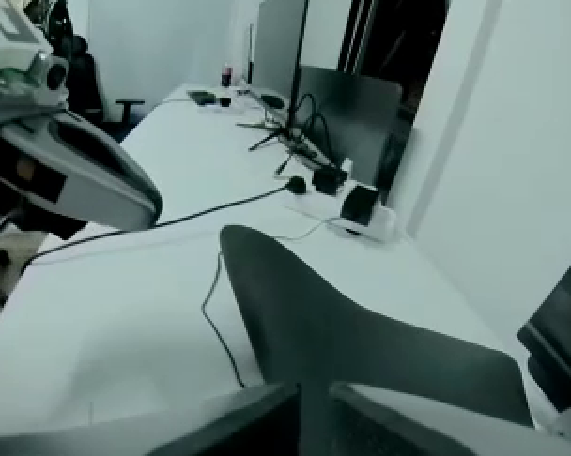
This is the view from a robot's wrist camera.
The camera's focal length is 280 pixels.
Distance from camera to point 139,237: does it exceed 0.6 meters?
No.
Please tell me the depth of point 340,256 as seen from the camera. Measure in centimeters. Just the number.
42.8
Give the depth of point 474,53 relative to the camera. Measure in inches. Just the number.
16.0
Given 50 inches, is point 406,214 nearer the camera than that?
Yes.
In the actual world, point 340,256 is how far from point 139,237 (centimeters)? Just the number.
30.2
